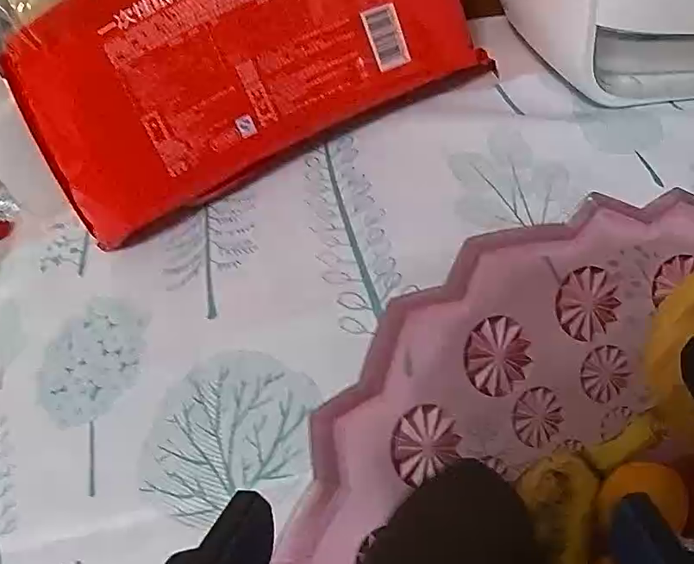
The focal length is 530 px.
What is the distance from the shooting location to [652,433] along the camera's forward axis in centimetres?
16.4

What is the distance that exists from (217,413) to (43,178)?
0.27 meters

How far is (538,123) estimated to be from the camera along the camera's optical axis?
32.5 cm

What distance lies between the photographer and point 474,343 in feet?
0.60

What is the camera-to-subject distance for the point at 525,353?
0.617 feet

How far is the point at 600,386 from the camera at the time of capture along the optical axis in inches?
7.49

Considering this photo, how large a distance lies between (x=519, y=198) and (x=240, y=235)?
16.4 centimetres

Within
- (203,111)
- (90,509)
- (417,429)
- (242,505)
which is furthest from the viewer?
(203,111)

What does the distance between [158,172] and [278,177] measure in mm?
80

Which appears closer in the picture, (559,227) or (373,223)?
(559,227)

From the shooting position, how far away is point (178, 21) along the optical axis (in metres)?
0.26

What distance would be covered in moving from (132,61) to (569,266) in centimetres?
25.0

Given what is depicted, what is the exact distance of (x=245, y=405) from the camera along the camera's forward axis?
0.807 ft

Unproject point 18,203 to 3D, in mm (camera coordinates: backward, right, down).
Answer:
(-384, -279, -76)

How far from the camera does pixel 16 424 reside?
0.27 meters

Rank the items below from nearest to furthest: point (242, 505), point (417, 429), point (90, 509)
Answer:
point (242, 505) < point (417, 429) < point (90, 509)

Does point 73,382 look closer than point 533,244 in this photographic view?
No

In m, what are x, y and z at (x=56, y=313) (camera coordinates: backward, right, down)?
(-0.320, -0.197, 0.014)

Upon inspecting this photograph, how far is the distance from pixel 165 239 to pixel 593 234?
256 mm

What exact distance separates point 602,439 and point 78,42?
0.33m

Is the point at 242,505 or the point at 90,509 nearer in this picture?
the point at 242,505

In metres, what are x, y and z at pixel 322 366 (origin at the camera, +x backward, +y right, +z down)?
(-0.250, -0.012, 0.039)

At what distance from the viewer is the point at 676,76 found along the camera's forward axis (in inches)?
12.16
